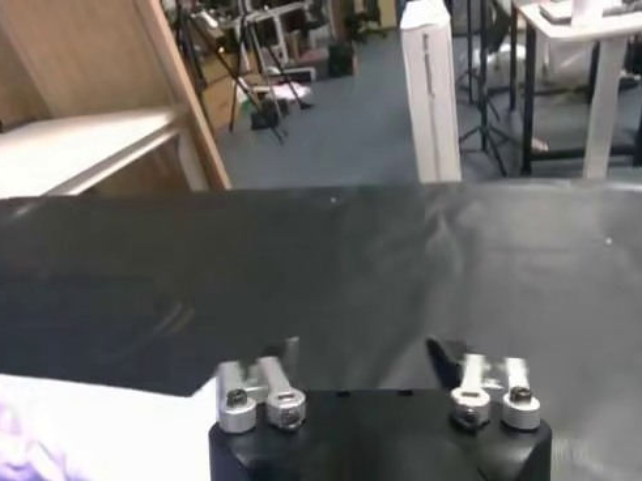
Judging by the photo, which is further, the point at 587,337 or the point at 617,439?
the point at 587,337

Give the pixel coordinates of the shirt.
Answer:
[0,420]

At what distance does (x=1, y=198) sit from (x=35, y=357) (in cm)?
57.6

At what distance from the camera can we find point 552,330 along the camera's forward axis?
289 millimetres

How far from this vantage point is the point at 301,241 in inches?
18.22

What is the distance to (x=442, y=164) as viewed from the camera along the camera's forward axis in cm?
114.2

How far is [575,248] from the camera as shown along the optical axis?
35.3 centimetres

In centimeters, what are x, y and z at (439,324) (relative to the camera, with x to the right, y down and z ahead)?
(8.9, 6.3, 31.8)

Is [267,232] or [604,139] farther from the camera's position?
[604,139]

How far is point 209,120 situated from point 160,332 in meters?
3.887

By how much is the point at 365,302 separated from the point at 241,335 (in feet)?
0.348

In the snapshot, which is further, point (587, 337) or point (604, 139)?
point (604, 139)

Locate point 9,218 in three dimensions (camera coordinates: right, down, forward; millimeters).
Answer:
(-501, -35, 717)

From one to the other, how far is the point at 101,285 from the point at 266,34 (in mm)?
5411

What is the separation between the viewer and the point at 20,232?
65.7 centimetres

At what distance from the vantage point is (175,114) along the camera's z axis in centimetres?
123.7

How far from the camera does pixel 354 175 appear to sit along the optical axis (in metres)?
2.637

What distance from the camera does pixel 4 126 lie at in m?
1.518
